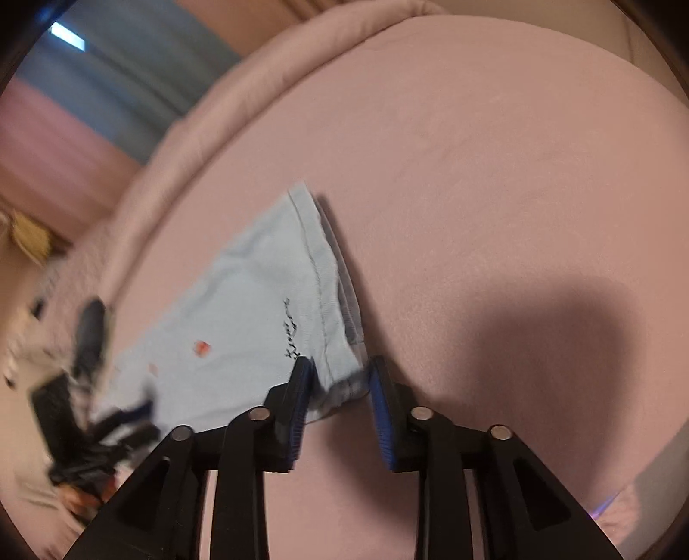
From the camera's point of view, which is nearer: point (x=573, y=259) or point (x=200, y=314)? Point (x=573, y=259), I think.
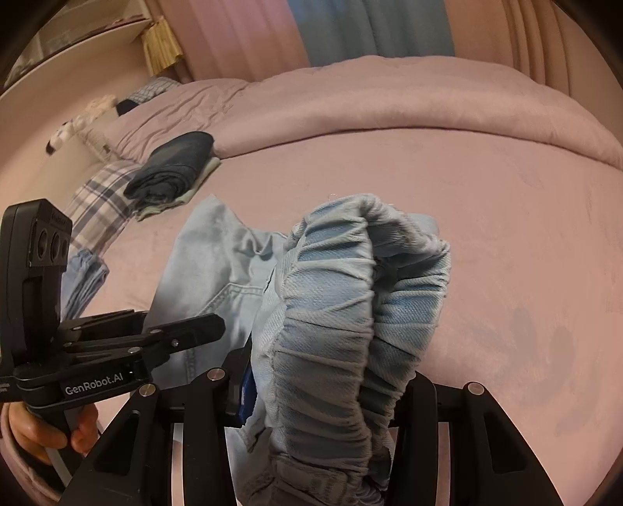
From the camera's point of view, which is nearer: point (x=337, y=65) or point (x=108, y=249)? Point (x=108, y=249), I think.
